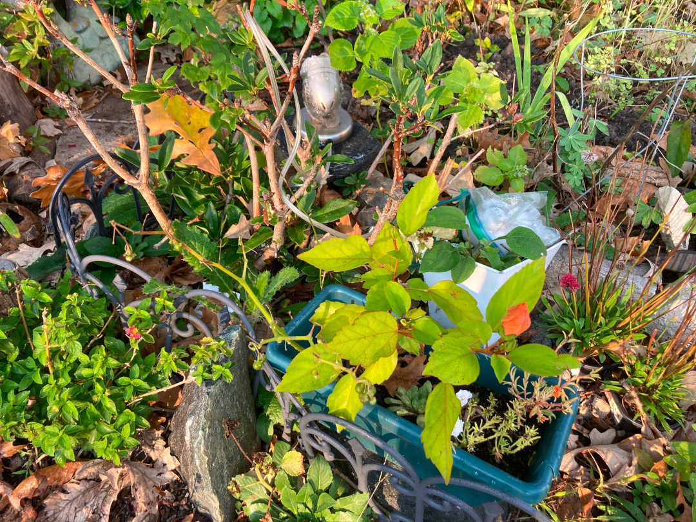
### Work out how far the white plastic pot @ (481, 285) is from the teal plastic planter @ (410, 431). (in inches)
~10.4in.

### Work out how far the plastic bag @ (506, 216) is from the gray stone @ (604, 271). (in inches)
~9.9in.

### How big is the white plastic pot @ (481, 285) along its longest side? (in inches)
~8.5in.

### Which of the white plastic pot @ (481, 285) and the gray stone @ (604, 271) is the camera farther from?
The gray stone.

